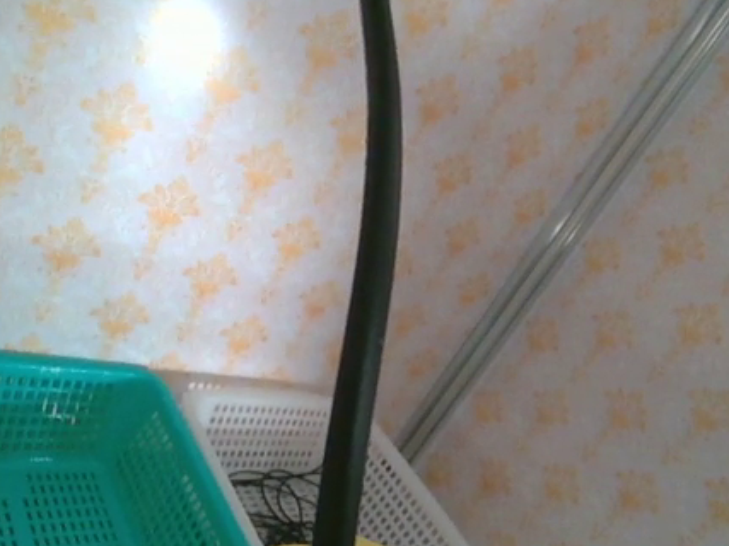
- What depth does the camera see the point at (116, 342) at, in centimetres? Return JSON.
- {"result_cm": 64.4}
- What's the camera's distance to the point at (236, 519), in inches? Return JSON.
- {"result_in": 21.6}
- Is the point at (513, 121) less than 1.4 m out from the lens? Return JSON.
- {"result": true}
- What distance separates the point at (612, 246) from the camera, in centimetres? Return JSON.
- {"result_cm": 83.6}
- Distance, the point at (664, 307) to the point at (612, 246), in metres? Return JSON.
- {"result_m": 0.100}
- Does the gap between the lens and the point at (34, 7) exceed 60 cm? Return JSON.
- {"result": false}
